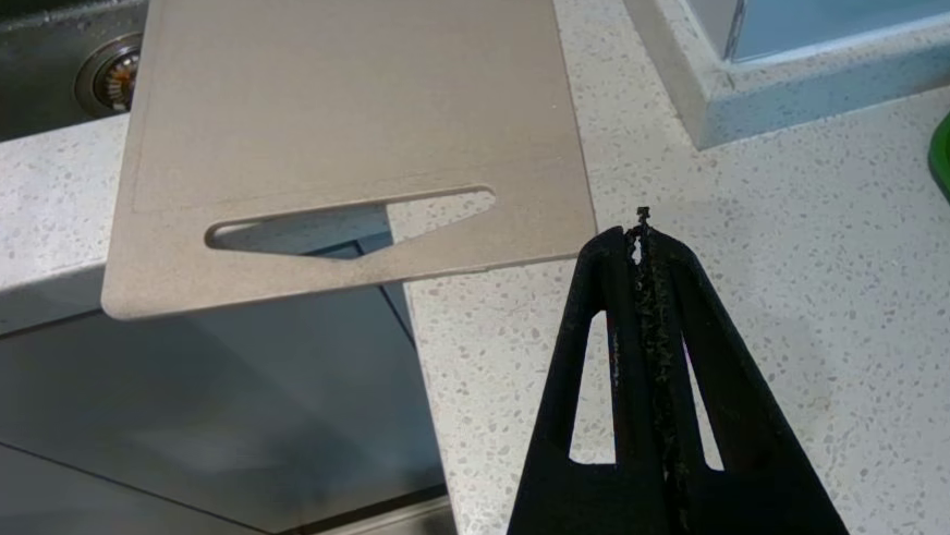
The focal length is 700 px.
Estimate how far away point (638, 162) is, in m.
0.40
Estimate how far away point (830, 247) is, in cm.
37.9
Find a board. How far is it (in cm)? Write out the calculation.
Location: (348, 78)
Edges: (134, 104), (561, 44)
Size in pixels = √((561 - 134)² + (104 - 44)²) = 431 px
Physical size ≈ 26.0 cm
Distance from the camera = focal length × physical size / size in pixels = 700 × 26.0 / 431 = 42.2 cm
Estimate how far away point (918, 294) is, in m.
0.37
